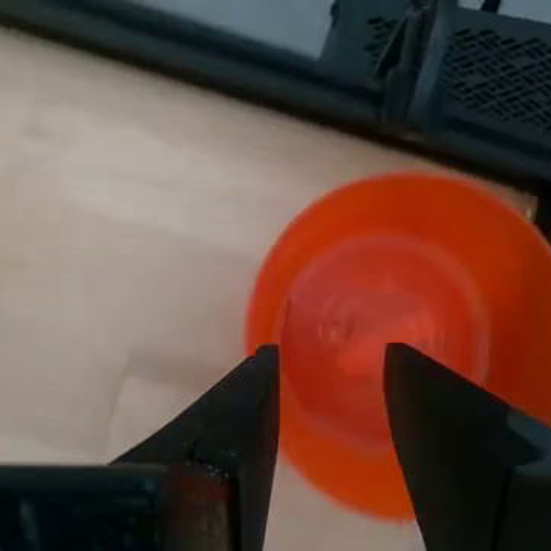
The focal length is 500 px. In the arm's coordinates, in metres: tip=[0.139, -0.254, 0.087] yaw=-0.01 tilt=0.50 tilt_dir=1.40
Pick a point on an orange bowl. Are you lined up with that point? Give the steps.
Orange bowl: pixel (410, 262)
Spot straight below the gripper: (285, 355)
Gap right in the image ≈ 0.054 m
Gap up in the image ≈ 0.039 m
Image right, in the arm's axes = (cos(yaw), sin(yaw)) = (cos(-0.01), sin(-0.01)) = (1.000, -0.010)
Image up, in the arm's axes = (-sin(yaw), cos(yaw)) = (0.010, 1.000)
Move = gap right × image right + gap up × image up = 0.054 × (1.000, -0.010) + 0.039 × (0.010, 1.000) = (0.054, 0.038) m
Goal = tip + move = (0.139, -0.254) + (0.054, 0.038) = (0.193, -0.216) m
Distance to move = √(0.054² + 0.038²) = 0.066 m
Lined up (within 0.02 m)? 0.066 ≥ 0.02, so no
